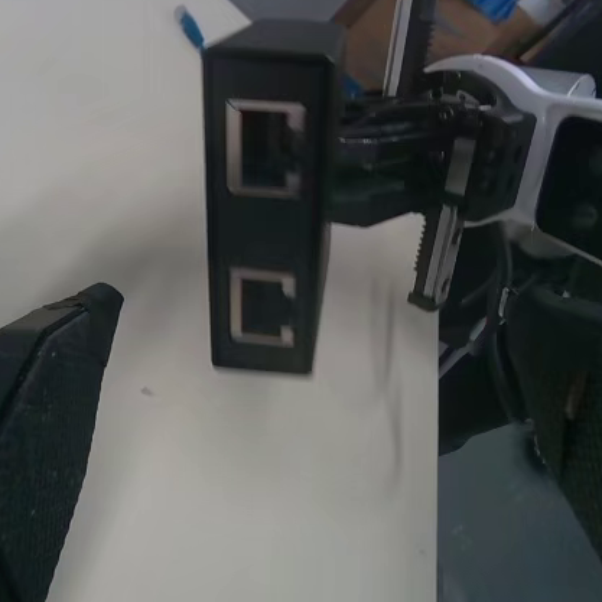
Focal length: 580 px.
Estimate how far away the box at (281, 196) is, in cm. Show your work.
Actual size ≈ 2.0 cm
Edges: (205, 195), (324, 198)
Size in pixels = √((324 − 205)² + (198 − 195)²) = 119 px
Distance = focal length × actual size / size in pixels = 580 × 2.0 / 119 = 9.7 cm
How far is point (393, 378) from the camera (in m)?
0.355
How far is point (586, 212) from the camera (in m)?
0.161
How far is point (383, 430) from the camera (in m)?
0.317
